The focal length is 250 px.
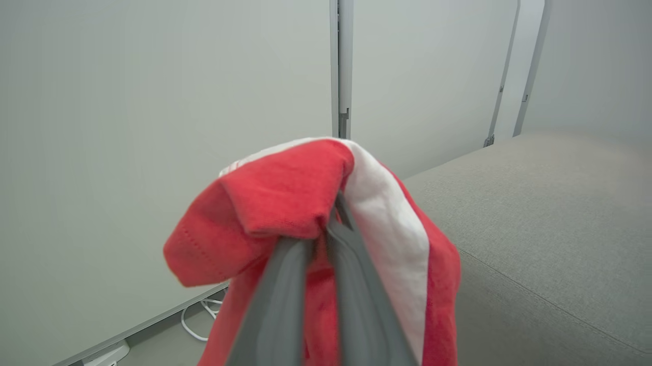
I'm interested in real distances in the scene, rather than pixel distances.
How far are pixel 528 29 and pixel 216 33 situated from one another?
136.7 centimetres

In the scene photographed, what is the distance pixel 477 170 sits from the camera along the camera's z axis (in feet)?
2.100

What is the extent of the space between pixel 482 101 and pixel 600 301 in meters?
1.183

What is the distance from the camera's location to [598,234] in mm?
392

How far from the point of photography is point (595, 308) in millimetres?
300

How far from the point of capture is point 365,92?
79.3 cm

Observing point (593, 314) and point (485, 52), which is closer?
point (593, 314)

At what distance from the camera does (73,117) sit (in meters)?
0.412

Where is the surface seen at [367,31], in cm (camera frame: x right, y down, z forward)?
(11.9, -42.0, 71.6)

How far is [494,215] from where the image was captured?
465 millimetres

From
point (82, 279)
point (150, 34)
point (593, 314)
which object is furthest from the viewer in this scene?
point (82, 279)

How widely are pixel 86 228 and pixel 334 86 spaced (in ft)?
2.190

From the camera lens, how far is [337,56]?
27.38 inches

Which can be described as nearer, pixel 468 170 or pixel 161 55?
pixel 161 55

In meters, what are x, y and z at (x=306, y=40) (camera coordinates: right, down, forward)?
(-0.049, -0.342, 0.622)

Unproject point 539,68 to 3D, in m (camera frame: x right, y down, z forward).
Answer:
(0.996, -0.500, 1.120)

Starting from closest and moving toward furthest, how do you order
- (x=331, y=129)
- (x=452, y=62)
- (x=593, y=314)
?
(x=593, y=314) < (x=331, y=129) < (x=452, y=62)

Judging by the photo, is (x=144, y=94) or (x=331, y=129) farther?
(x=331, y=129)

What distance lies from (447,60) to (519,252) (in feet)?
2.759

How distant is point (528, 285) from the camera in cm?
35.0

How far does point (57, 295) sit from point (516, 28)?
1870mm

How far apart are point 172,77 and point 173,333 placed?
0.655 metres

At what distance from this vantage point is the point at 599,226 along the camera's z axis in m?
0.408
